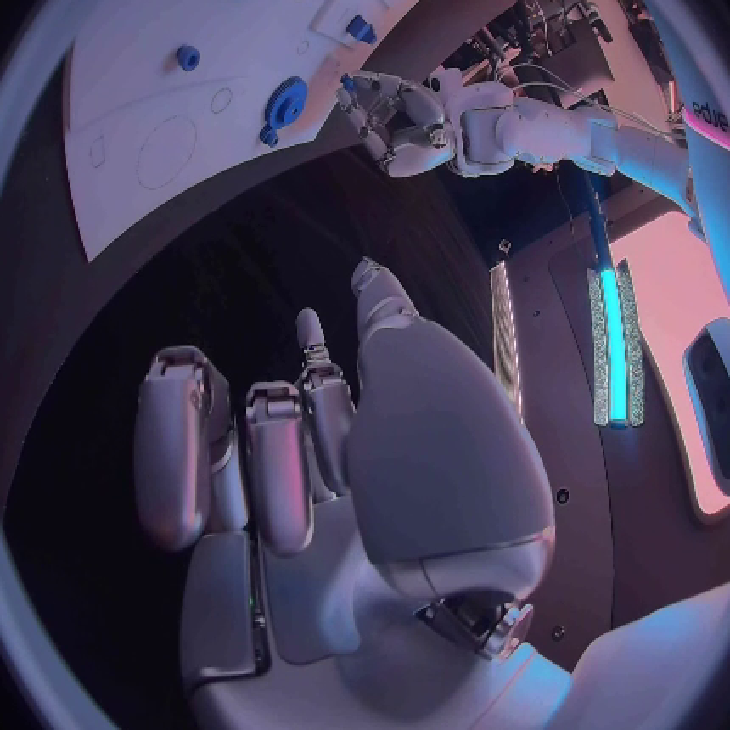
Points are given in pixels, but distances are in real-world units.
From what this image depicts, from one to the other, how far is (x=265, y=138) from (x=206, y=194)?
0.099 m

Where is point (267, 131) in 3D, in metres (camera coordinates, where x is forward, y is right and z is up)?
(0.219, -0.127, 0.237)

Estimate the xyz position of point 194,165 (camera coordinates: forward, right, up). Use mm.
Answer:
(169, -184, 168)

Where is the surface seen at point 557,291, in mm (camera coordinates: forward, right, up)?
(1855, 2039, 622)

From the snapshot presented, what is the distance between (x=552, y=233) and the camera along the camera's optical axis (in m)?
2.221

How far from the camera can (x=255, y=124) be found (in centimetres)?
19.9

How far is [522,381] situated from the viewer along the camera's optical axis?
1776mm

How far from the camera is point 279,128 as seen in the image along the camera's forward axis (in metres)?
0.219

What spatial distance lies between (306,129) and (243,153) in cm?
13.8

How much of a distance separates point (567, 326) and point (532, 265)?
99.7 centimetres

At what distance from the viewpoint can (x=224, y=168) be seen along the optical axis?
0.711ft

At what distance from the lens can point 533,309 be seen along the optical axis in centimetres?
200.8

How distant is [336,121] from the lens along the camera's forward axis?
42.6cm

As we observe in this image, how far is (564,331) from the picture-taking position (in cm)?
163.1

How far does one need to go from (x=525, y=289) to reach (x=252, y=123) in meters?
2.893

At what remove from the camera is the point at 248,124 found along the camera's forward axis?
0.622ft
